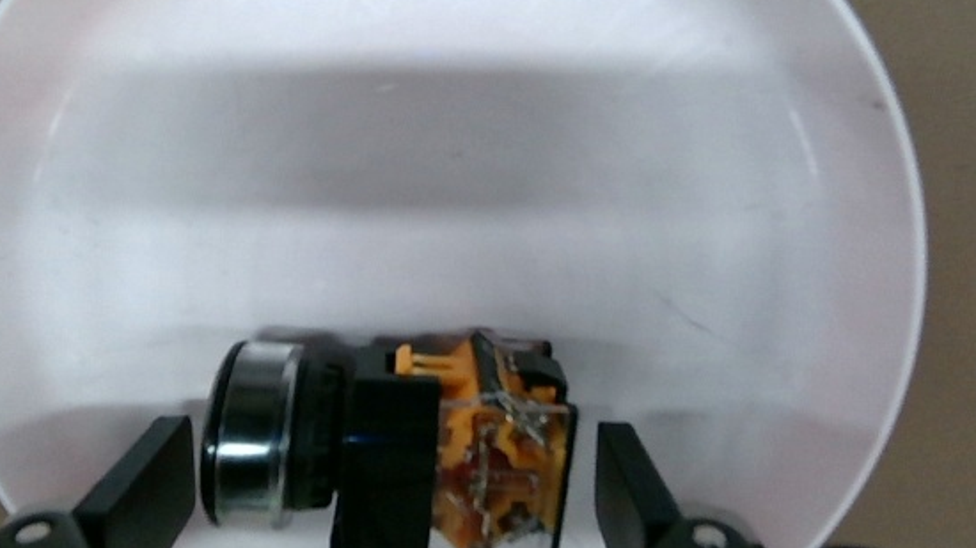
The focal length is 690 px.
For the fingers to line up with the small white plate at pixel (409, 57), the hand should shift 3 millimeters to the right.
